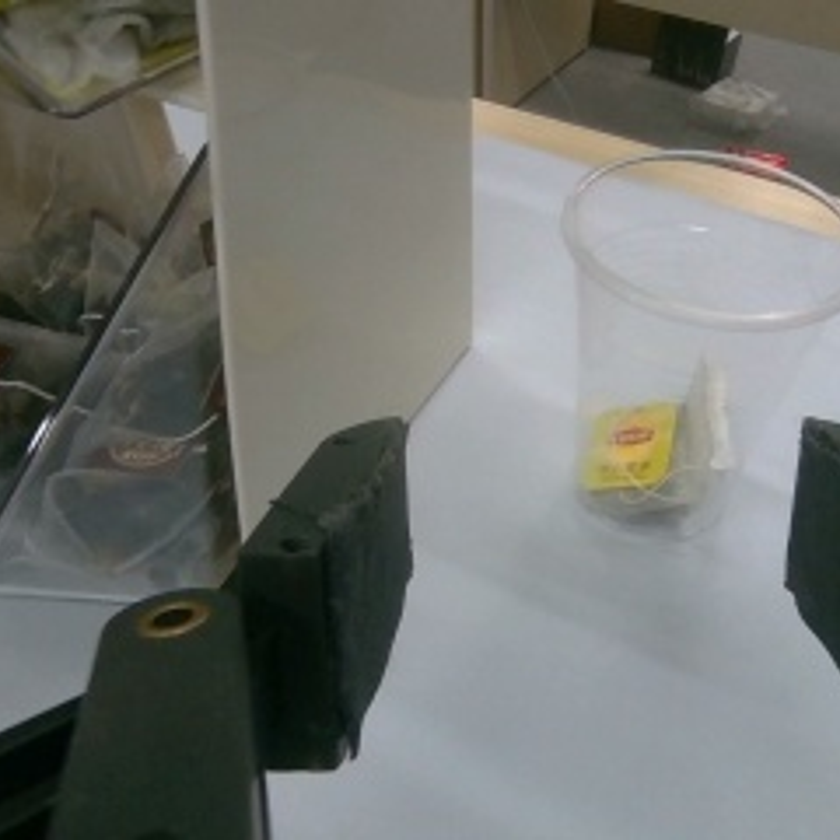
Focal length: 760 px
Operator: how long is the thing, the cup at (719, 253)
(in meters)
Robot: 0.093 m
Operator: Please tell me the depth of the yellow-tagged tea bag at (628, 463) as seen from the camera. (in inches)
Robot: 8.1 in
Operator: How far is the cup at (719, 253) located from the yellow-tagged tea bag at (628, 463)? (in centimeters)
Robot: 6.2 cm
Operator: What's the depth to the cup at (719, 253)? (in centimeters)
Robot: 20.4 cm
